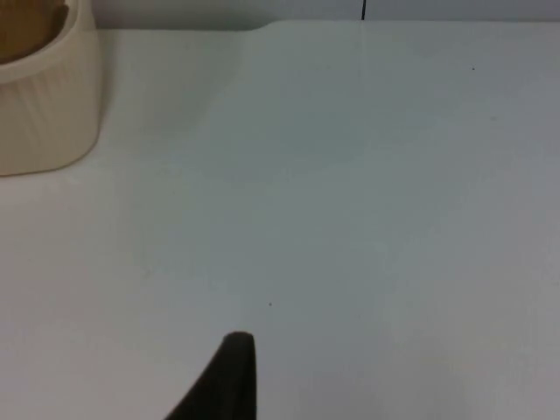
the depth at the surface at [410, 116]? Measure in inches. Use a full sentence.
The range from the camera to the surface at [410, 116] is 23.4 in.
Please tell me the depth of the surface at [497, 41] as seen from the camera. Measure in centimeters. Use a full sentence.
In this image, the depth of the surface at [497, 41] is roughly 68.8 cm.
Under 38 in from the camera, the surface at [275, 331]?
Yes.
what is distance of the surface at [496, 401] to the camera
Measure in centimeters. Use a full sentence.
Seen from the camera, the surface at [496, 401] lies at a depth of 39.3 cm.
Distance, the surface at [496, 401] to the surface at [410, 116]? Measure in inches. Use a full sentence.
Measured in 3D, the distance from the surface at [496, 401] to the surface at [410, 116] is 12.6 in.
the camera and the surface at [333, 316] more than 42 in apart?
No.
